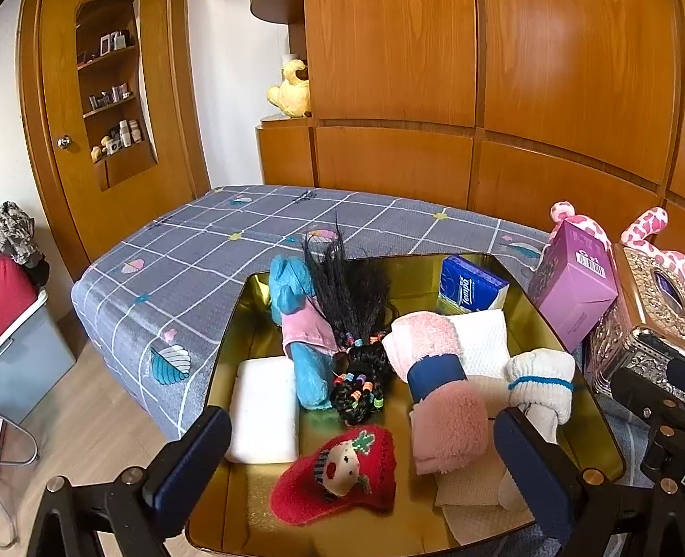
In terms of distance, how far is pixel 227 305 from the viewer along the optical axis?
0.385 metres

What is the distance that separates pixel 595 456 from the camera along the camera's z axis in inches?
5.56

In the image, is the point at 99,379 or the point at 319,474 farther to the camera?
the point at 99,379

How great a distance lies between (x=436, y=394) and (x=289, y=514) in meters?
0.127

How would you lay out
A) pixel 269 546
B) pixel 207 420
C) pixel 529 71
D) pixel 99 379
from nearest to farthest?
pixel 207 420 → pixel 269 546 → pixel 529 71 → pixel 99 379

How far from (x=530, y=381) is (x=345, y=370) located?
0.150 meters

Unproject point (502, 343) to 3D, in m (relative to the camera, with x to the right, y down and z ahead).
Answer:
(0.147, 0.057, 0.260)

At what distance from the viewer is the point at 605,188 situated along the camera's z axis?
41.1 cm

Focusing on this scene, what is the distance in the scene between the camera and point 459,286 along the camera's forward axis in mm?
312

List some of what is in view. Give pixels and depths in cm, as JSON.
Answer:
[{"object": "white sock", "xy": [538, 378], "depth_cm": 18.3}, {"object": "black wig", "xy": [354, 311], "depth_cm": 26.6}, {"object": "blue plush toy", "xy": [297, 317], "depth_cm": 25.9}, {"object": "fluffy pink sock", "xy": [447, 419], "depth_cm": 17.0}, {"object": "grey checked bed", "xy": [200, 244], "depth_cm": 55.6}]

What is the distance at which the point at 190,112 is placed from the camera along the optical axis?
1.590 meters

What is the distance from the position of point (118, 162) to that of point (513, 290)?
2.784 meters

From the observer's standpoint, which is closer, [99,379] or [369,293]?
[369,293]

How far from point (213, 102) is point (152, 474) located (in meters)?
1.948

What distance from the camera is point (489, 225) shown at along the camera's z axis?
0.517 m

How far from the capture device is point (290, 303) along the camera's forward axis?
0.265m

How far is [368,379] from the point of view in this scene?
231mm

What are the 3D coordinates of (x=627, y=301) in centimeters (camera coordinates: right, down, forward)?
(23.6, 1.1, 18.3)
